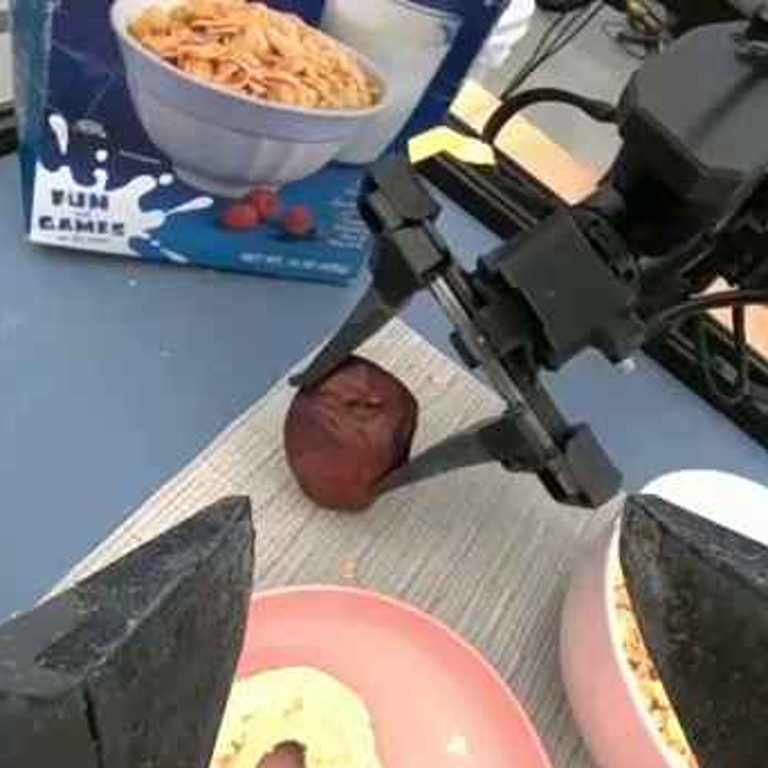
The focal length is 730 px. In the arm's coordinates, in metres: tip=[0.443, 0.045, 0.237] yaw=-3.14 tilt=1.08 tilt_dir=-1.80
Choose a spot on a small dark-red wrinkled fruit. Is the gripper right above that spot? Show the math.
Small dark-red wrinkled fruit: at (353, 416)
Spot straight below the gripper: below the picture
Offset right in the picture ≈ 0.039 m
Offset up in the picture ≈ 0.149 m
Picture right, in the arm's axes = (cos(yaw), sin(yaw)) = (cos(-3.14), sin(-3.14)) = (-1.000, -0.002)
Picture up, in the arm's axes = (-sin(yaw), cos(yaw)) = (0.002, -1.000)
Move = offset right · picture right + offset up · picture up = 0.039 · (-1.000, -0.002) + 0.149 · (0.002, -1.000) = (-0.039, -0.149) m
Target = tip + move = (0.443, 0.045) + (-0.039, -0.149) = (0.404, -0.104) m
Distance to move = √((-0.039)² + (-0.149)²) = 0.154 m
Lined up (within 0.02 m)? 0.154 ≥ 0.02, so no
